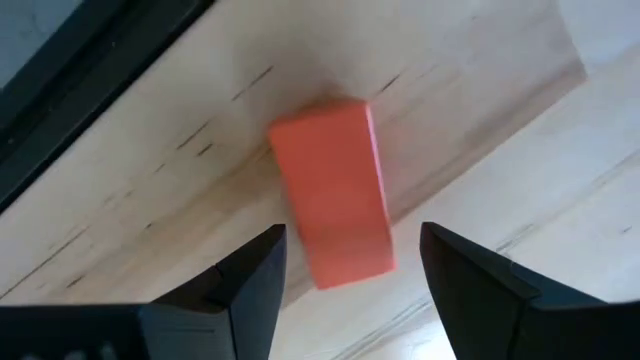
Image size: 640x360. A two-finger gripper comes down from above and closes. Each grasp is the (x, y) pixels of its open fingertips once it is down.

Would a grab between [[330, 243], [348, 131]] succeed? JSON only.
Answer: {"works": false, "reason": "too_narrow"}

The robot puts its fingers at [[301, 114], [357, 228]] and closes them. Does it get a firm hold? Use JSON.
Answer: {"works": false, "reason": "too_narrow"}

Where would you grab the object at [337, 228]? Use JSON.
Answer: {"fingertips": [[260, 211], [407, 173]]}

